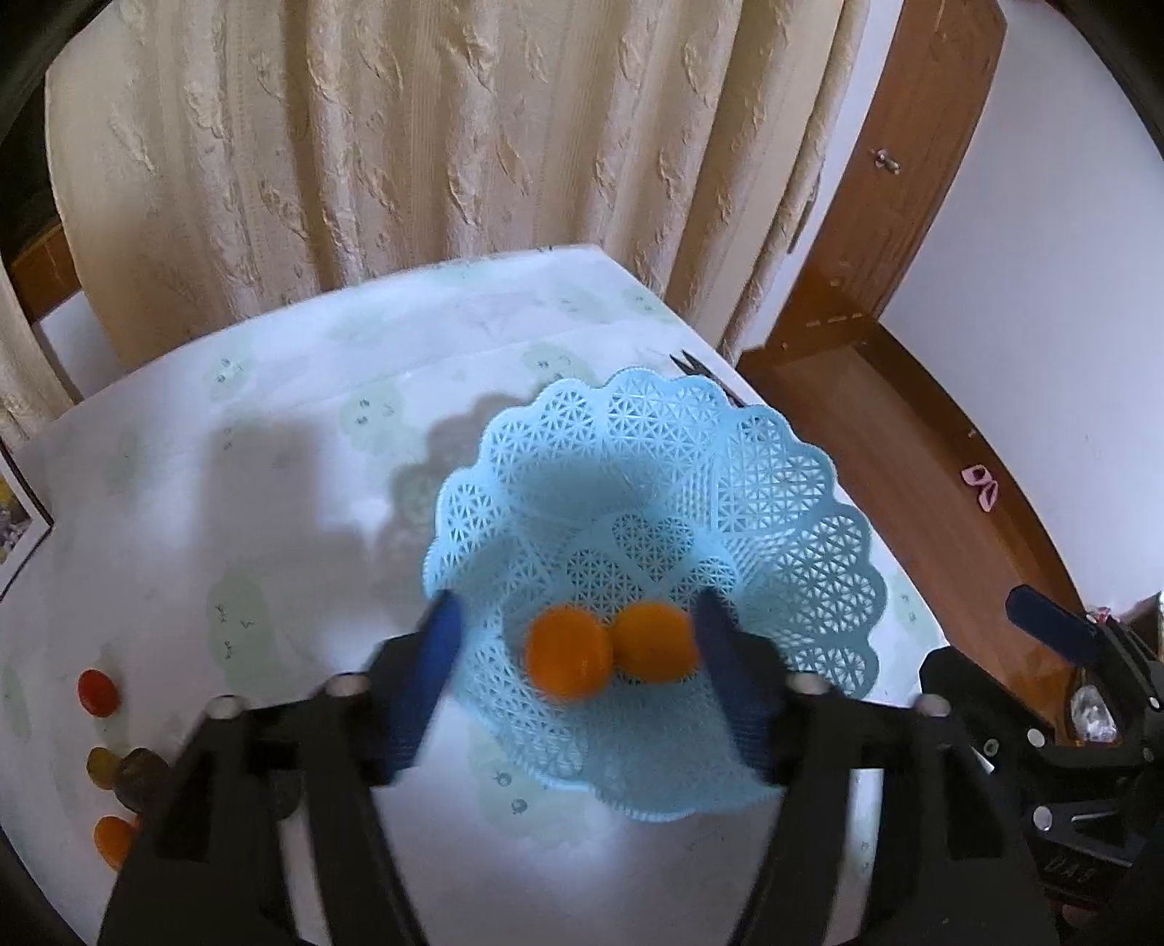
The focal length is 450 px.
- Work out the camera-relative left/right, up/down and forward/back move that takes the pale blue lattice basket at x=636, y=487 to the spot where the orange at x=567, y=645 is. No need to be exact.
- left by 38 mm, down by 60 mm and back by 90 mm
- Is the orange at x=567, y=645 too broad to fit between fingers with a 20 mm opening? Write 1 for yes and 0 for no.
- 1
